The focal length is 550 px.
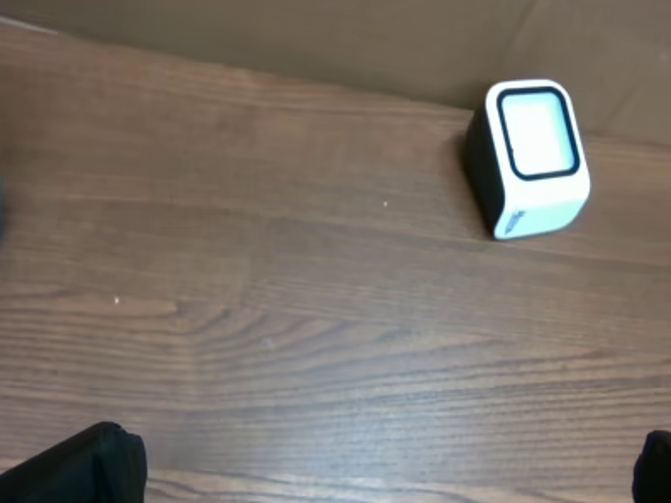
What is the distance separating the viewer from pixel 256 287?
1.493 feet

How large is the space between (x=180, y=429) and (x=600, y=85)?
0.498m

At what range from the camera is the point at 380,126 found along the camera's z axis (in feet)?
1.811

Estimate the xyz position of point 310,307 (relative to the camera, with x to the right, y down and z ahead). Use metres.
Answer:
(-0.019, 0.046, 0.453)

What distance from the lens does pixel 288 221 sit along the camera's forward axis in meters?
0.487

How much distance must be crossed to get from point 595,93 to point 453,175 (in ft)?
0.574

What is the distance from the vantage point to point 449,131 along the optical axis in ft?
1.844

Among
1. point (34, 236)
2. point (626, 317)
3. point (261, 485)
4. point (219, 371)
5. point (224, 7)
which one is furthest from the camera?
point (224, 7)

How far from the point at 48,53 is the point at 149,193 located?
0.599 feet

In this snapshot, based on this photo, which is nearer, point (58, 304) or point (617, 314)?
point (58, 304)

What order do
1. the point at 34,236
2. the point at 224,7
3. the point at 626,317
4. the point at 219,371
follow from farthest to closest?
the point at 224,7
the point at 626,317
the point at 34,236
the point at 219,371

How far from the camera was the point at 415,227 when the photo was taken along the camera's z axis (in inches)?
19.76

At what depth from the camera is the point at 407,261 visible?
0.485 metres

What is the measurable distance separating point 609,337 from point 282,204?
1.043ft

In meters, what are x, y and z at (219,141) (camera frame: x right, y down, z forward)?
(-0.104, -0.100, 0.516)

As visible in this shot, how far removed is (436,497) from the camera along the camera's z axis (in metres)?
0.397

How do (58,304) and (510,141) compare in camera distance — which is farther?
(510,141)

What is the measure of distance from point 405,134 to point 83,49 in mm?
317

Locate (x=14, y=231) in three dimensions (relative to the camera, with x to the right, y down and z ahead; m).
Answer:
(-0.248, -0.016, 0.449)

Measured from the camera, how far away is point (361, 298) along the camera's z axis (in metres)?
0.462

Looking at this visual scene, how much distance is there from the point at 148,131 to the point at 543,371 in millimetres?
406

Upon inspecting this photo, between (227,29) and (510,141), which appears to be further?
(227,29)

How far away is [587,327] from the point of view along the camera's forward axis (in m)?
0.478
